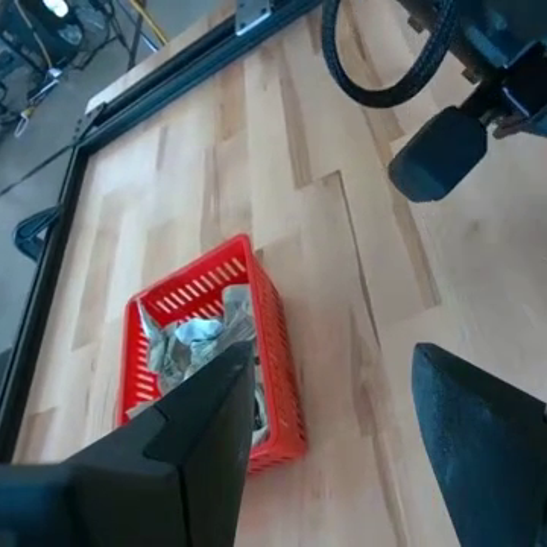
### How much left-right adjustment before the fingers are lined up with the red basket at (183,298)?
About 3.6in to the left, I think.

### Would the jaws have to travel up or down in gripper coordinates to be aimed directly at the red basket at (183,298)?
You'd move down.

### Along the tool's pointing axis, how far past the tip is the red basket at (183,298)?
9.5in forward.

